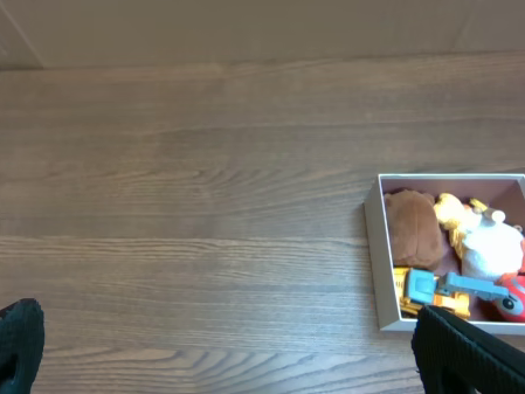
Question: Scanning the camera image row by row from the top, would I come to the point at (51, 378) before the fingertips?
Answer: No.

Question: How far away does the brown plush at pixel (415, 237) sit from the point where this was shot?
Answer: 479 mm.

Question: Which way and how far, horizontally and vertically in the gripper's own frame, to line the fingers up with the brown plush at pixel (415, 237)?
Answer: 231 mm right, 199 mm down.

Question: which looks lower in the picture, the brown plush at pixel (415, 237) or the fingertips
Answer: The fingertips.

